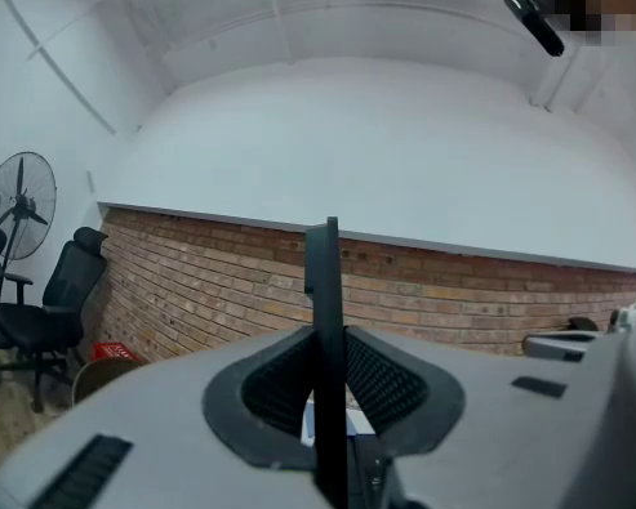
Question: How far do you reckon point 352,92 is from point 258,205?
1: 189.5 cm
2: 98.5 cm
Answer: 2

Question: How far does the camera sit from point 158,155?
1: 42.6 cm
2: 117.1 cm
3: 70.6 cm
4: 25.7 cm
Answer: 2

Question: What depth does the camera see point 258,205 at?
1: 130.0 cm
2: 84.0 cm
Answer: 2

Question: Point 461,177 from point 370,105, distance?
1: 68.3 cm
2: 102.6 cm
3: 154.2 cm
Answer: 1

